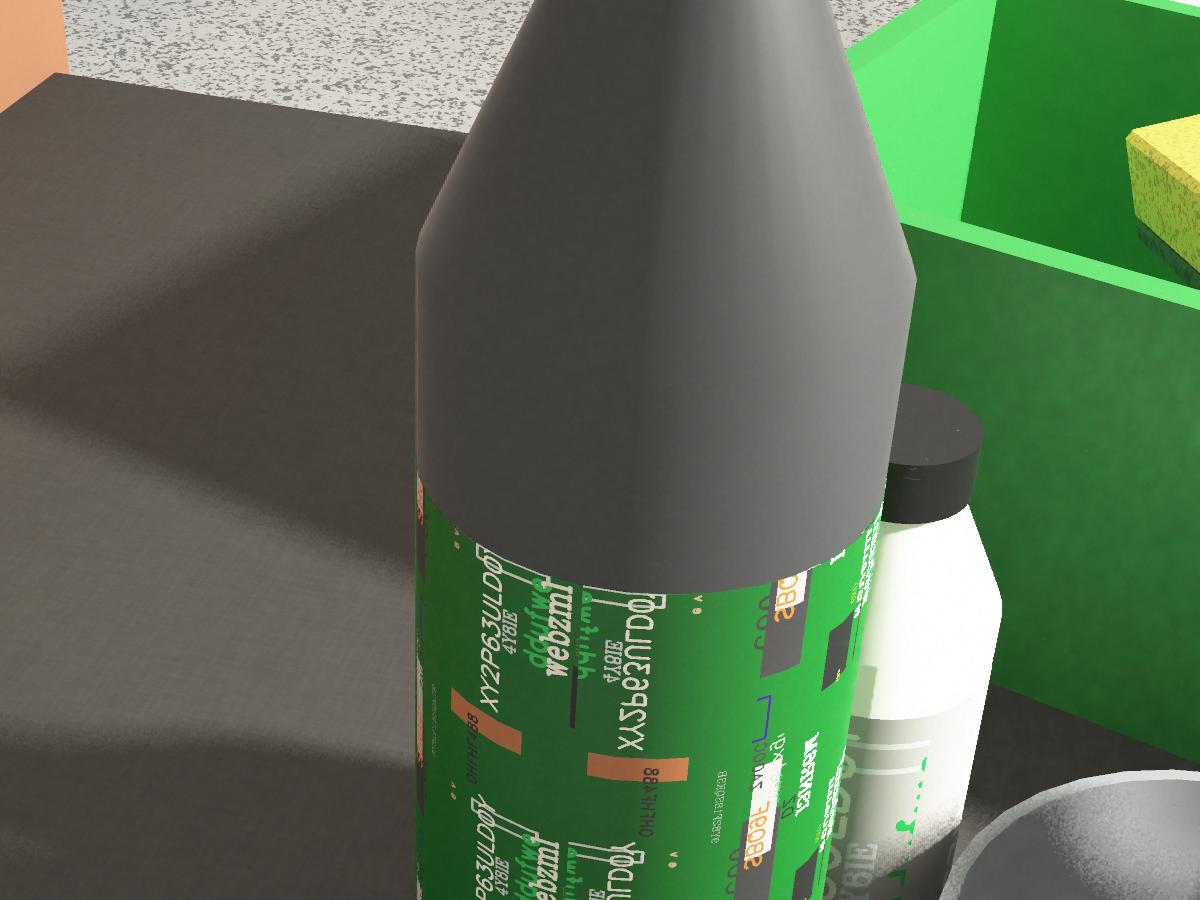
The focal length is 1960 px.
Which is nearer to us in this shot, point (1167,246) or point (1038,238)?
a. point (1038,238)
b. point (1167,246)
b

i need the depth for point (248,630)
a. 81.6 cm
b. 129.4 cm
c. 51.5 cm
c

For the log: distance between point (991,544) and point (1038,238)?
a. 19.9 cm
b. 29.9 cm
a

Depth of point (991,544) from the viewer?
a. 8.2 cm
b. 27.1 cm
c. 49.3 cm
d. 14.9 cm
c

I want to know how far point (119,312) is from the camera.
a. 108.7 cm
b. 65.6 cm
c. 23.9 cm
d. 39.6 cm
b

